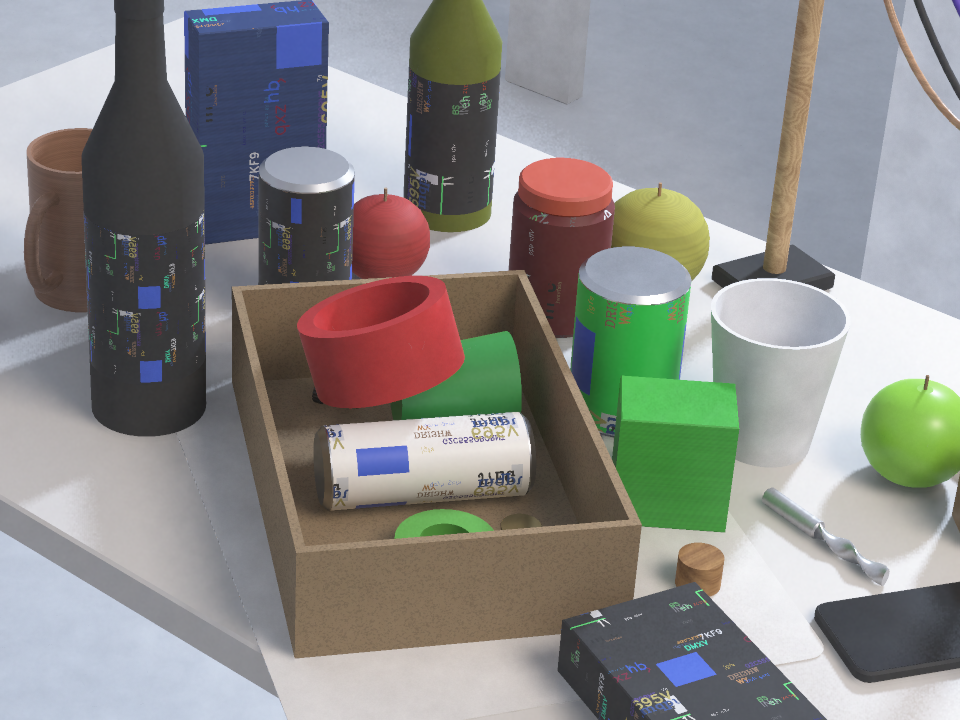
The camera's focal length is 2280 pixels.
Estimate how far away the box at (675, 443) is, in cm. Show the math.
Real size ≈ 9.3 cm
Edges: (669, 528), (680, 380)
Apparent size = √((680 - 669)² + (528 - 380)²) = 148 px
Depth = focal length × real size / apparent size = 2280 × 9.3 / 148 = 143.3 cm
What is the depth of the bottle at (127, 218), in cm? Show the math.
Real size ≈ 7.5 cm
Edges: (84, 219), (204, 217)
Apparent size = √((204 - 84)² + (219 - 217)²) = 120 px
Depth = focal length × real size / apparent size = 2280 × 7.5 / 120 = 142.5 cm
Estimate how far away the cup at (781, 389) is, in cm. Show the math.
Real size ≈ 12.5 cm
Edges: (781, 279), (781, 466)
Apparent size = 466 - 279 = 187 px
Depth = focal length × real size / apparent size = 2280 × 12.5 / 187 = 152.4 cm
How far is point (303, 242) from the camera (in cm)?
156.7
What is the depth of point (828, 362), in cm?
146.5
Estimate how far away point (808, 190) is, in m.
3.68
